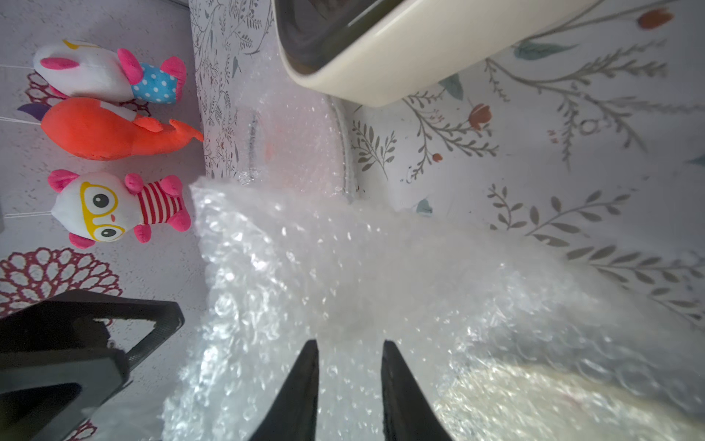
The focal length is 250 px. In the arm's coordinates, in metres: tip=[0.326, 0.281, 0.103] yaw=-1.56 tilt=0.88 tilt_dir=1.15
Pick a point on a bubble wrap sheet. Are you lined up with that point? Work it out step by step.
Bubble wrap sheet: at (500, 323)
Spot straight below the gripper: (457, 289)
Gap right in the picture ≈ 0.025 m
Gap up in the picture ≈ -0.010 m
Picture right, in the arm's axes = (cos(yaw), sin(yaw)) = (cos(-1.56), sin(-1.56)) = (0.011, -1.000)
Picture up, in the arm's axes = (-sin(yaw), cos(yaw)) = (1.000, 0.011)
Move = gap right × picture right + gap up × picture up = 0.025 × (0.011, -1.000) + (-0.010) × (1.000, 0.011) = (-0.010, -0.025) m
Goal = tip + move = (0.326, 0.281) + (-0.010, -0.025) = (0.316, 0.256) m
Length of the move = √((-0.010)² + (-0.025)²) = 0.027 m
Lined up (within 0.02 m)? 0.027 ≥ 0.02, so no
